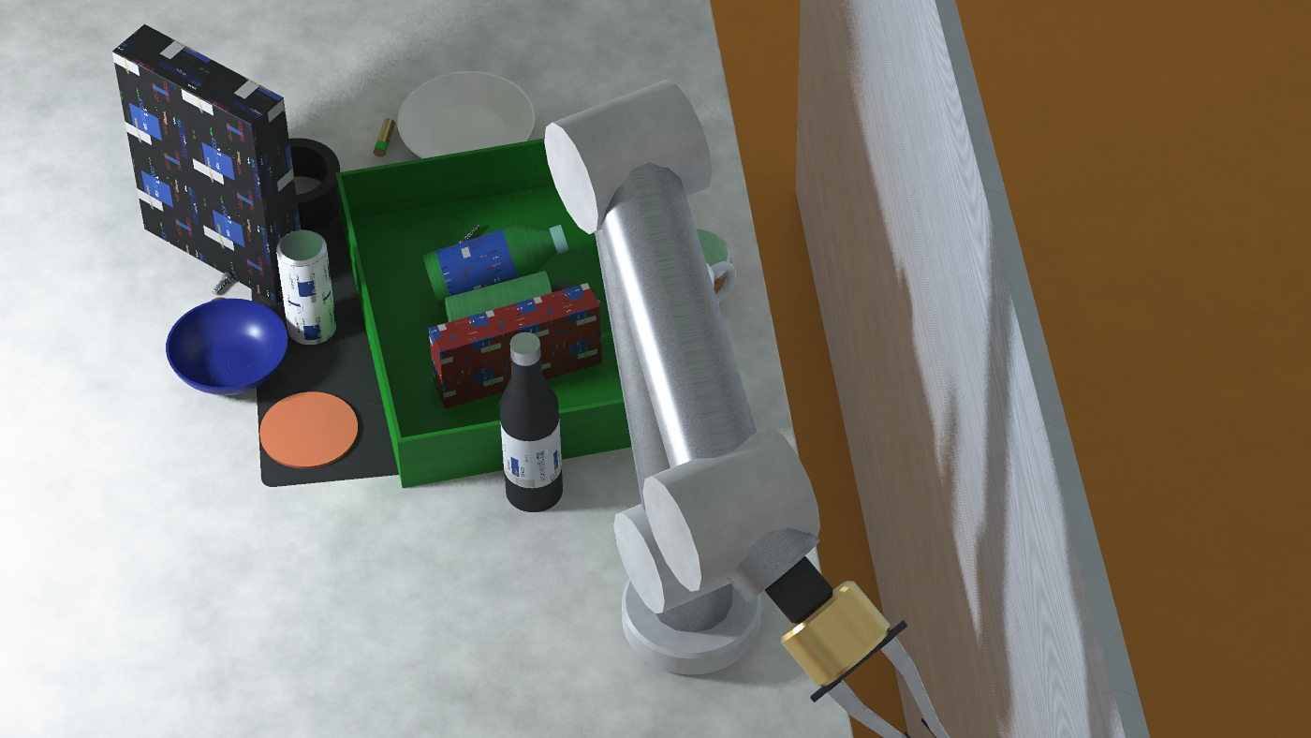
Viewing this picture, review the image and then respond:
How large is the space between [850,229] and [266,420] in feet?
2.916

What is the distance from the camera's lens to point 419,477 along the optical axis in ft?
11.757

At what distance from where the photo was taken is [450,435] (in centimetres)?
354.6

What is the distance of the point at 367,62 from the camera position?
4018 millimetres

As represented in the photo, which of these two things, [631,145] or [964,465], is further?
[964,465]

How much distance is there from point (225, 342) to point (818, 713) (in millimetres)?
801

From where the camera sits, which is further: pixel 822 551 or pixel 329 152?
pixel 822 551

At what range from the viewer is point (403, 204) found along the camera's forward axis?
3846 millimetres

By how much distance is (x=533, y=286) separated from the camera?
12.085 ft

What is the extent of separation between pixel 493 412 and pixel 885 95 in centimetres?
57.2

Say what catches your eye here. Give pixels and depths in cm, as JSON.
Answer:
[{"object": "battery", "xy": [384, 138], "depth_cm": 391.5}, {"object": "box", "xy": [487, 336], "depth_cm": 360.1}]

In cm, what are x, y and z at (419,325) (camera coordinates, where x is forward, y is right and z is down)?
(373.8, -25.7, -4.8)

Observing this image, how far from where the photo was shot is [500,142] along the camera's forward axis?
3.921 metres

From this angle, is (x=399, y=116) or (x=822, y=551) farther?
(x=822, y=551)

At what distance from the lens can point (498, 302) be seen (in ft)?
12.062

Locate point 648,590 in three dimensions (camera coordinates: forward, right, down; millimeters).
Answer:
(3361, -7, 217)

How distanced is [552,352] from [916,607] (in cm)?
59.2

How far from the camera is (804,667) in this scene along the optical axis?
294.6 centimetres
